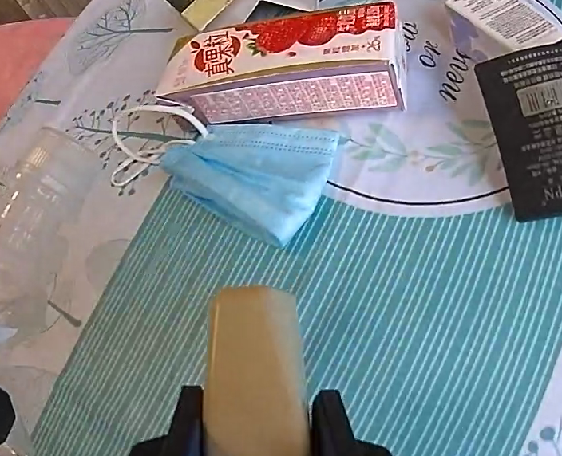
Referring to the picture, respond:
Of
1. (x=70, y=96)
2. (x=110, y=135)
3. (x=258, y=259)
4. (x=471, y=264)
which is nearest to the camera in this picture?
(x=471, y=264)

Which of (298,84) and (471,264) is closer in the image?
(471,264)

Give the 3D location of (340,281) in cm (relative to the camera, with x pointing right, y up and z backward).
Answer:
(2.8, -2.5, -22.4)

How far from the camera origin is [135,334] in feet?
0.817

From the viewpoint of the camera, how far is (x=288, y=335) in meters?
0.110

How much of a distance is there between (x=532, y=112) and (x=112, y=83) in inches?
11.96

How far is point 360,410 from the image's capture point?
0.194m

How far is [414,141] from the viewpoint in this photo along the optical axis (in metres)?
0.244

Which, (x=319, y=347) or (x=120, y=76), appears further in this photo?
(x=120, y=76)

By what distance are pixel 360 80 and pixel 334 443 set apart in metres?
0.187

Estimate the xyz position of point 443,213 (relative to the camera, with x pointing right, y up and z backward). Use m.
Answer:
(0.076, 0.008, -0.222)

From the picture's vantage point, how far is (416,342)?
20.0 centimetres

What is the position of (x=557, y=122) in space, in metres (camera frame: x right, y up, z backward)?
(0.116, 0.047, -0.179)

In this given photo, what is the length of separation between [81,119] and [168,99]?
12.1cm

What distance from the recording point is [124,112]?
13.27 inches

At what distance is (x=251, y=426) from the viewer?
0.098 m

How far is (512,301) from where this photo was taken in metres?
0.193

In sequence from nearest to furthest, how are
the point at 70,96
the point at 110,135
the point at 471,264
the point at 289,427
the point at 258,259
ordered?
the point at 289,427 < the point at 471,264 < the point at 258,259 < the point at 110,135 < the point at 70,96

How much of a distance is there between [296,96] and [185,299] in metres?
0.122

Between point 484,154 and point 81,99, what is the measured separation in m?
0.305

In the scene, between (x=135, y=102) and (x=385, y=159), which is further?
(x=135, y=102)

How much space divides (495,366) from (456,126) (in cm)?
12.4

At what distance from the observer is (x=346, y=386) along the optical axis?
0.661 feet
